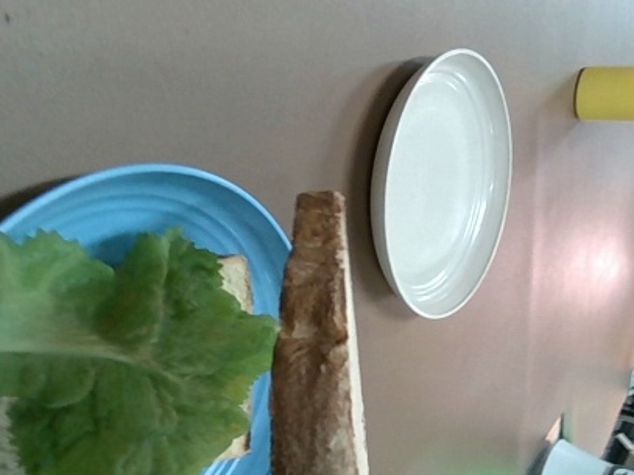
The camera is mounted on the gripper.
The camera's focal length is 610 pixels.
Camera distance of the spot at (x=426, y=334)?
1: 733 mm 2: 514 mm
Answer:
2
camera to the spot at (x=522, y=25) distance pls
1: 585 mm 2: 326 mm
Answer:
1
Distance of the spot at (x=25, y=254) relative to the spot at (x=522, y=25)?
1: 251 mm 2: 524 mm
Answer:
2
